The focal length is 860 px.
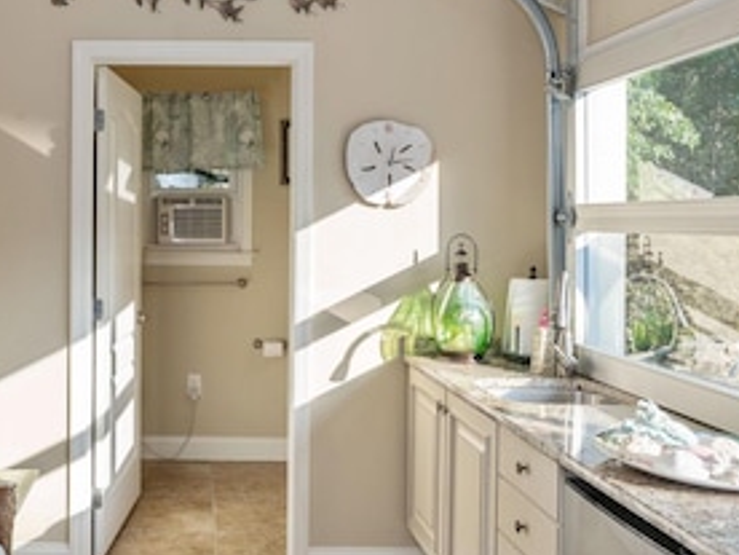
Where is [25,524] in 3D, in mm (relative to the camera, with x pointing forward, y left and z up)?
(3212, 1338, -968)

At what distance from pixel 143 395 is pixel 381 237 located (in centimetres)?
225

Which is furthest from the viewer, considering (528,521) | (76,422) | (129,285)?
(129,285)

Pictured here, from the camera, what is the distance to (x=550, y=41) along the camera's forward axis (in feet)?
10.7

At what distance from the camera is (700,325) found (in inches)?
110

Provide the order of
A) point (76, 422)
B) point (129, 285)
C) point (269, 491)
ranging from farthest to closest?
point (269, 491), point (129, 285), point (76, 422)

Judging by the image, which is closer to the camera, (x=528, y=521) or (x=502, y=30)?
(x=528, y=521)

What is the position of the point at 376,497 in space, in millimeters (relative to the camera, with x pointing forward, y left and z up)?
(3490, -3, -852)

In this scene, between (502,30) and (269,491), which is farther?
(269,491)

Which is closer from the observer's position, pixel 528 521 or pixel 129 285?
pixel 528 521

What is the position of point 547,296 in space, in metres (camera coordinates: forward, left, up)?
(3.41, -0.62, -0.06)

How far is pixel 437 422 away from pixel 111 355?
4.28 ft

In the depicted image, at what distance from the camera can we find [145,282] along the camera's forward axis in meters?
4.93

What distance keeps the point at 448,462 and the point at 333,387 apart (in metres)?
0.58

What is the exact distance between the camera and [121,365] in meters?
3.63

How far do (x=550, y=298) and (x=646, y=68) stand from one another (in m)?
0.90

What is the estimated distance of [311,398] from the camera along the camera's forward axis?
3408 millimetres

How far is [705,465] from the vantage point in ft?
6.61

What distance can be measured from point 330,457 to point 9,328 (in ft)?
4.42

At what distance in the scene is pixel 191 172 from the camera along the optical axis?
492 cm

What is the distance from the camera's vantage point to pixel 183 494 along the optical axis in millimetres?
4397

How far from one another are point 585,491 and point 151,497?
110 inches

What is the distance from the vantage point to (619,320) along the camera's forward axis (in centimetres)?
324
